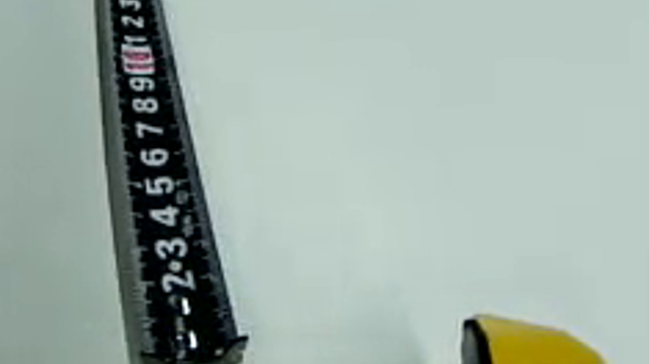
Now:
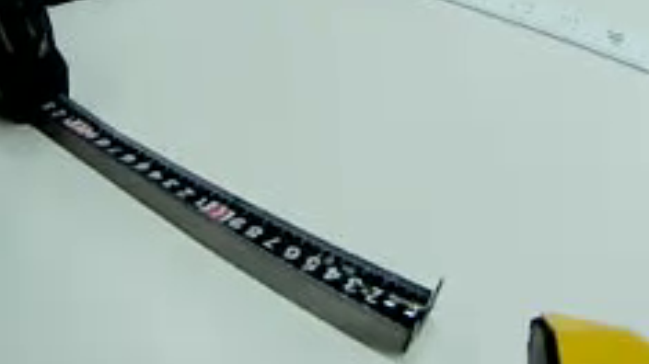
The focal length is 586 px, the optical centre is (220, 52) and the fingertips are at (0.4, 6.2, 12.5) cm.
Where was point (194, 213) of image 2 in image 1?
[114, 51]
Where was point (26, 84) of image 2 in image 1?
out of view
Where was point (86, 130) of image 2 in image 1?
out of view
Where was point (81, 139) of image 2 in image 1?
out of view
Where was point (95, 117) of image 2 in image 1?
out of view
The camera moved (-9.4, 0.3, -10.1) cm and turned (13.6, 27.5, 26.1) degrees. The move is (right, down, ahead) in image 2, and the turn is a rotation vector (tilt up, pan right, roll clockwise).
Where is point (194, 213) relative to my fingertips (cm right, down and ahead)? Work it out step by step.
Same point in image 1: (114, 51)
Lens distortion: small
Without the rotation = (114, 51) rotated by (-13.6, -27.5, -26.1) degrees = (-184, 346)
Shift in x = -184 − 194 = -378 px
Pixels from centre = -184 − 220 = -404 px
Depth = (focal length × move right − pixels from centre × move ahead) / shift = (586 × (-9.4) − (-404) × (-10.1)) / (-378) = (-5508.4 − 4080.4) / (-378) = -9588.8 / (-378) = 25.4 cm
Right of the camera ≈ -1.1 cm
Down from the camera ≈ 7.2 cm
Offset = (right, down, depth) − fingertips = (-1.1, 7.2, 25.4) − (0.4, 6.2, 12.5) = (-1.5, 1.0, 12.9) cm
Would the fingertips close on that exact spot? no
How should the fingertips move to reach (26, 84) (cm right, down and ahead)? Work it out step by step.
Same point in image 1: out of view, so can't triangulate
Depth by eye ≈ 32.0 cm
Right of the camera ≈ -11.0 cm
Down from the camera ≈ 1.8 cm
Offset = (right, down, depth) − fingertips = (-11.0, 1.8, 32.0) − (0.4, 6.2, 12.5) = (-11.4, -4.4, 19.5) cm
Would the fingertips close on that exact spot? no
